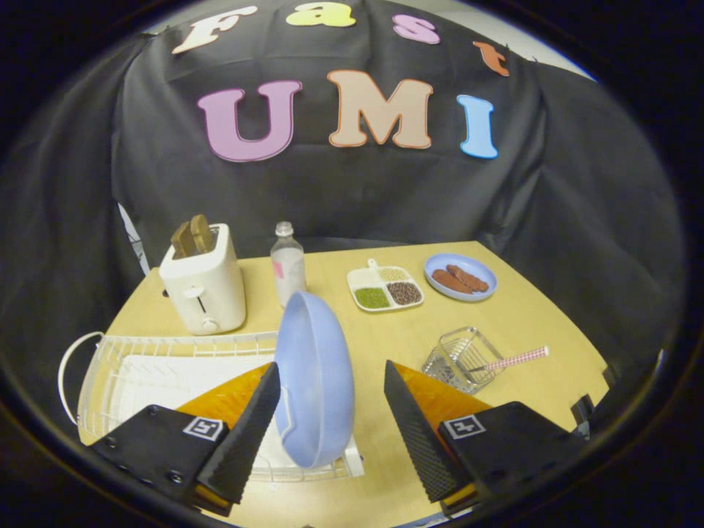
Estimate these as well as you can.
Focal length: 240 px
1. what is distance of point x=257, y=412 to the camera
3.3 inches.
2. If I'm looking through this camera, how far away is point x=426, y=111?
25.0 inches.
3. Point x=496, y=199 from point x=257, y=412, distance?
41.3 inches.
